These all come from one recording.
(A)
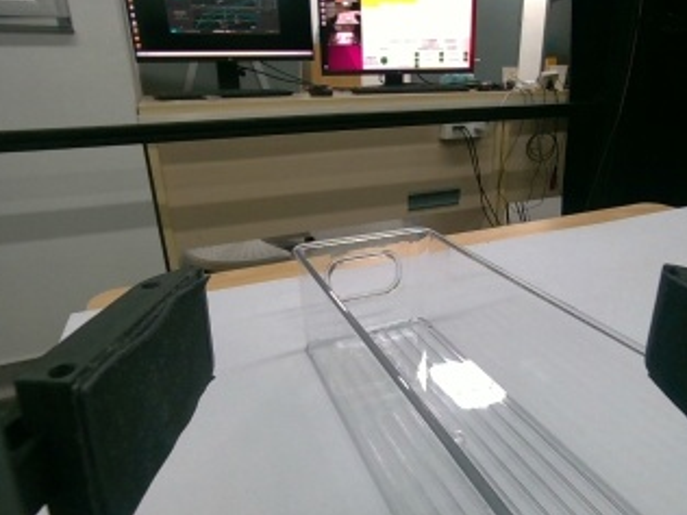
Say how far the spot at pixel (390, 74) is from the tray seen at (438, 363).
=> about 6.0 feet
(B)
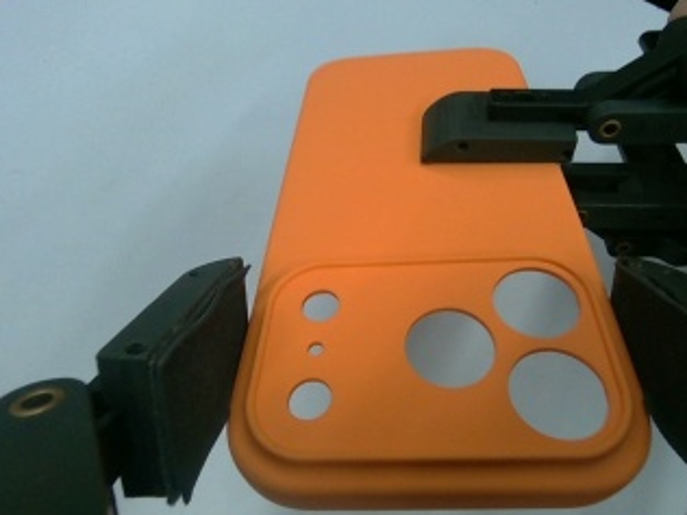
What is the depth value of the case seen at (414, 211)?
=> about 0.3 feet
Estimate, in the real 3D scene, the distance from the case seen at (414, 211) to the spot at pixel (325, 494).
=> about 0.2 feet
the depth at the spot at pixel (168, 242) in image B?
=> about 0.9 feet
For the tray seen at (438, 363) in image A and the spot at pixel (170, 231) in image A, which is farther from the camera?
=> the spot at pixel (170, 231) in image A
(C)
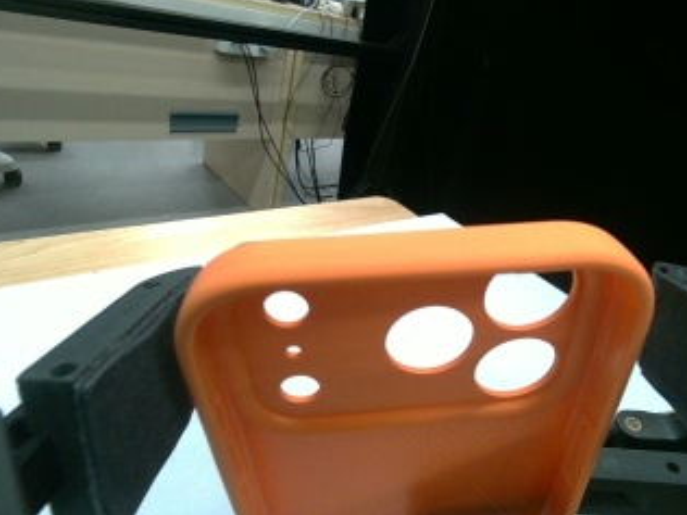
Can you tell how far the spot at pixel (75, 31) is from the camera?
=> about 3.9 feet
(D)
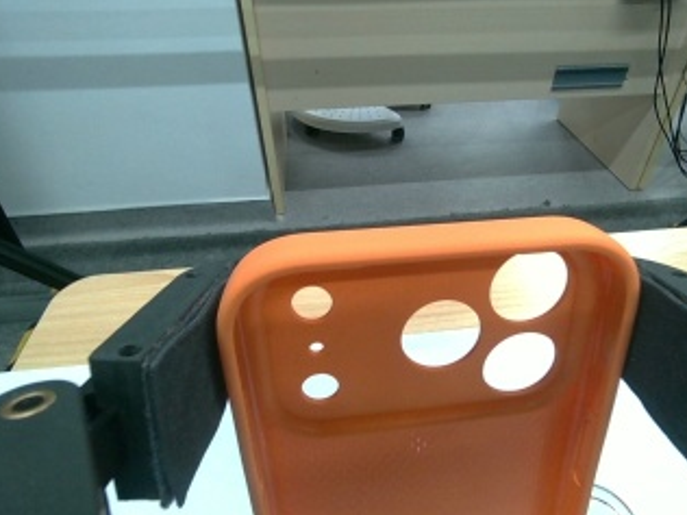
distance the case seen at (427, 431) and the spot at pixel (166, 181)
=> about 4.6 feet
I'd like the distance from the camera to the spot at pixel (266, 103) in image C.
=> about 5.2 feet
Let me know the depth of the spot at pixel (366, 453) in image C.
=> about 0.3 feet
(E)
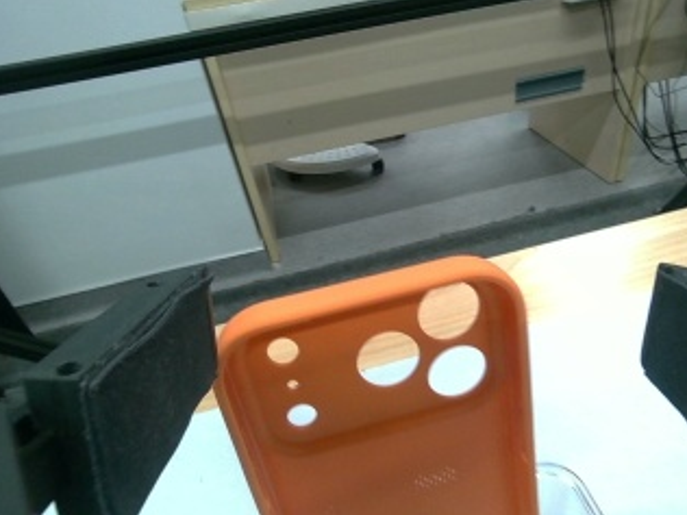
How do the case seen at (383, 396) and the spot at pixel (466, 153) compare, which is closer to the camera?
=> the case seen at (383, 396)
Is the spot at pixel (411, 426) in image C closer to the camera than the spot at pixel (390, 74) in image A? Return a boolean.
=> true
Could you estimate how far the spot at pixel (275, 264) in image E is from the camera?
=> about 5.0 feet
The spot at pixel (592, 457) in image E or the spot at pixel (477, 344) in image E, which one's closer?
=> the spot at pixel (477, 344) in image E
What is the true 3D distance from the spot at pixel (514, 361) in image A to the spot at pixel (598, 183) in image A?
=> about 4.8 feet
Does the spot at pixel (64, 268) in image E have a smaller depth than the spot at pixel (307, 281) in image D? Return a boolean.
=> false
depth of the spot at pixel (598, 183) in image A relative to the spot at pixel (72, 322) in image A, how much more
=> about 3.6 feet
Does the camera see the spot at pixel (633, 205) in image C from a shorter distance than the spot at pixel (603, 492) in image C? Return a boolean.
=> false
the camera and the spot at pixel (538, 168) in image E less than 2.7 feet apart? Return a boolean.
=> false
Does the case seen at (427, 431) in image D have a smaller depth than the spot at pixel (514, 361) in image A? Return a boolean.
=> true
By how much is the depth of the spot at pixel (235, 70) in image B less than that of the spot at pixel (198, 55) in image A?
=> 4.5 feet
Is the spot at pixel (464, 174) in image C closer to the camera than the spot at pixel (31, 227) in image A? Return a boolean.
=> false
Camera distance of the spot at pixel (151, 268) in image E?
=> about 4.7 feet
